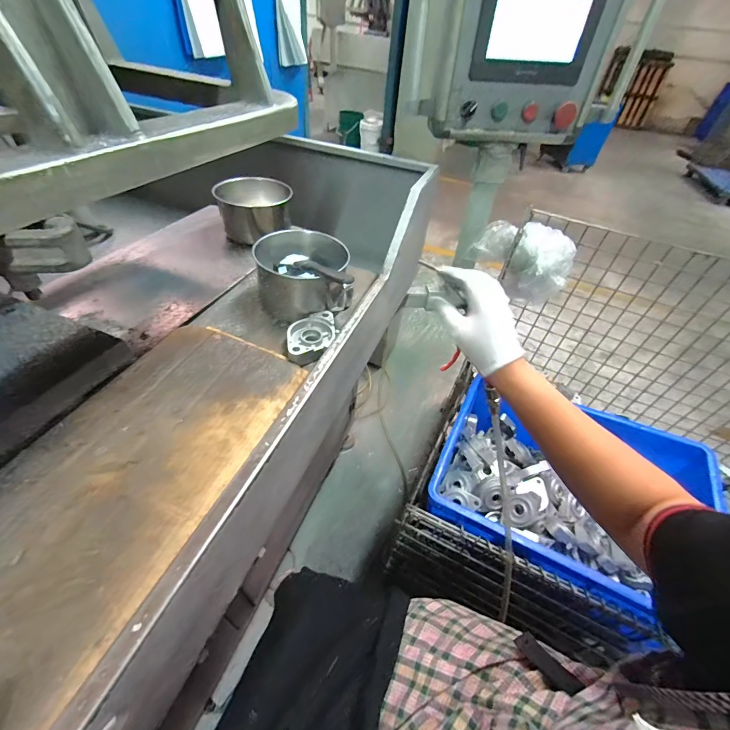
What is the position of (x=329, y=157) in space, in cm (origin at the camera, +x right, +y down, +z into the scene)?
(-7.9, -46.5, 77.1)

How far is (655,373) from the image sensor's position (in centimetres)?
113.9

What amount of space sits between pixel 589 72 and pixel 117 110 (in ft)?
2.428

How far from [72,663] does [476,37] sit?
0.910m

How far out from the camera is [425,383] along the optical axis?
1669 mm

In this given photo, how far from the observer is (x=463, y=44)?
581 mm

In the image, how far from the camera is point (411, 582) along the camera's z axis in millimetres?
897

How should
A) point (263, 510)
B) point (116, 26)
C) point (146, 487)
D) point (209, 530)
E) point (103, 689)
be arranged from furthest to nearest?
point (116, 26), point (263, 510), point (146, 487), point (209, 530), point (103, 689)

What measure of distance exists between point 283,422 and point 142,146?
0.878 feet

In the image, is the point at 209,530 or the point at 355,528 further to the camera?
the point at 355,528

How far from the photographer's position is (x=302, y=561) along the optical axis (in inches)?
40.87

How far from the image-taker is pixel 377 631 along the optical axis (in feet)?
1.542

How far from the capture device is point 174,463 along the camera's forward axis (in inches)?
12.87

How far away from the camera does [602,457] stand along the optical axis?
37.7cm

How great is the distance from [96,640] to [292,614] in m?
0.357

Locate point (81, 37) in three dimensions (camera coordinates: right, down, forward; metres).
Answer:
(-0.201, -0.232, 0.244)

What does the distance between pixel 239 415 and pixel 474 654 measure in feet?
1.314

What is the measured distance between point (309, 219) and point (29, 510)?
0.790m

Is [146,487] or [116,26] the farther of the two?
[116,26]

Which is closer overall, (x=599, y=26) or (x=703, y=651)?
(x=703, y=651)

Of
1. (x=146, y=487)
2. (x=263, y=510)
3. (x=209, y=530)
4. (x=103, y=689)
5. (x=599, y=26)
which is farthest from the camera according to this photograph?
(x=599, y=26)

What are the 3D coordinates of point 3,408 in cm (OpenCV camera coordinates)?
(-34.1, 4.1, 32.5)

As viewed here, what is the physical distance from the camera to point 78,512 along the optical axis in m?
0.288
